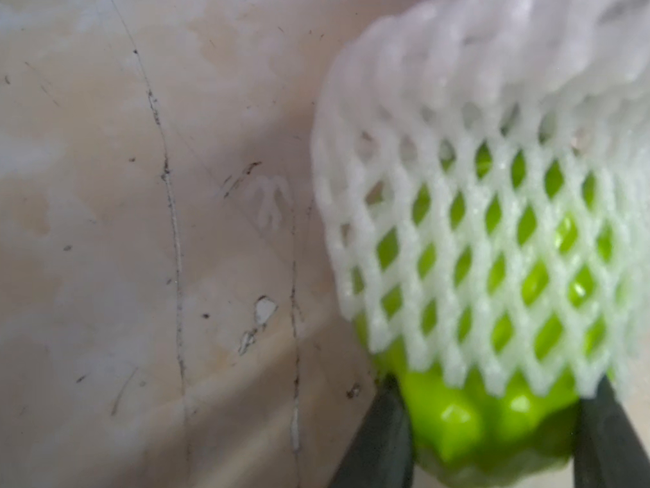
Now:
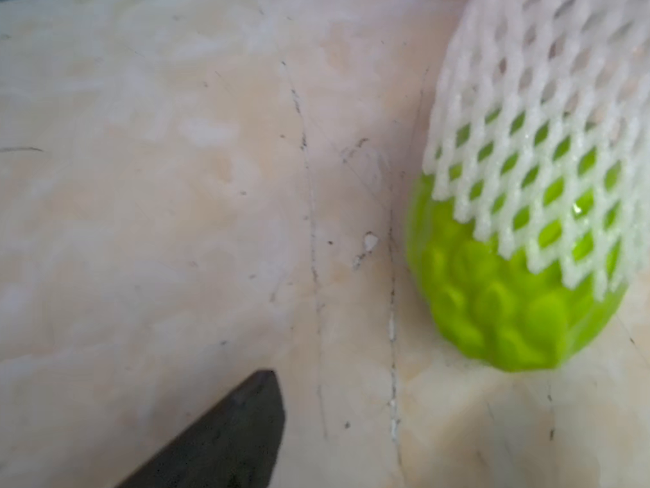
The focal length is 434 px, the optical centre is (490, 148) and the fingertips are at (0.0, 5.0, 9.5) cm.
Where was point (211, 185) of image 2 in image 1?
[12, 238]
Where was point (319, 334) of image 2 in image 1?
[189, 456]
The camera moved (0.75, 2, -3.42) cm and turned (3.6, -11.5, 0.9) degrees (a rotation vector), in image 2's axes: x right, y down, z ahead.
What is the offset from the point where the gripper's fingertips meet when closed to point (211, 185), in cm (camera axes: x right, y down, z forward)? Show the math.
In image 1: (12, 238)
Lens distortion: small
With the camera's turn undone = (12, 238) rotated by (-3.6, 11.5, -0.9) degrees = (168, 255)
Parallax in y = 255 - 185 = 70 px
Pixels from centre = 255 - 148 = 107 px
Depth = (focal length * move down - pixels from centre * move ahead) / parallax = (434 * 2 - 107 * (-3.42)) / 70 = (868 - (-365.94)) / 70 = 1233.94 / 70 = 17.6 cm
Right of the camera = (x - centre x) * depth / focal length = (211 - 490) * 17.6 / 434 = -11.3 cm
Down from the camera = (y - centre y) * depth / focal length = (185 - 148) * 17.6 / 434 = 1.5 cm
Offset = (right, down, depth) - fingertips = (-11.3, 1.5, 17.6) - (0.0, 5.0, 9.5) = (-11.3, -3.5, 8.1) cm
Would the fingertips close on that exact spot? no
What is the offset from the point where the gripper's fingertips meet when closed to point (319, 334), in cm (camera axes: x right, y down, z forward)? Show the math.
In image 1: (189, 456)
Lens distortion: small
With the camera's turn undone = (189, 456) rotated by (-3.6, 11.5, -0.9) degrees = (298, 466)
Parallax in y = 466 - 334 = 132 px
Pixels from centre = 466 - 148 = 318 px
Depth = (focal length * move down - pixels from centre * move ahead) / parallax = (434 * 2 - 318 * (-3.42)) / 132 = (868 - (-1087.56)) / 132 = 1955.56 / 132 = 14.8 cm
Right of the camera ≈ -5.8 cm
Down from the camera ≈ 5.9 cm
Offset = (right, down, depth) - fingertips = (-5.8, 5.9, 14.8) - (0.0, 5.0, 9.5) = (-5.8, 0.9, 5.3) cm
Would the fingertips close on that exact spot? no
